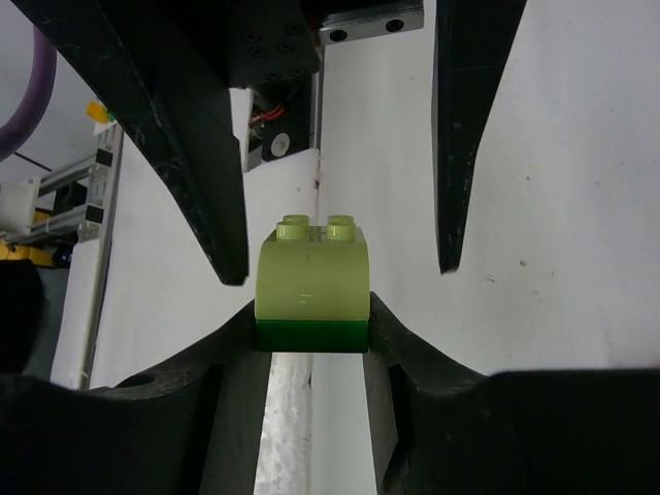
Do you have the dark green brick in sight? yes
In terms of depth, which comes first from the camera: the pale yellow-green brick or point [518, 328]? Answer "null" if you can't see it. the pale yellow-green brick
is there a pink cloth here no
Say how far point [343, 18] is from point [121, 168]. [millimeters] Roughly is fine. approximately 740 millimeters
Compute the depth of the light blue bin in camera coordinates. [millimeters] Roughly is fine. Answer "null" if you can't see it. null
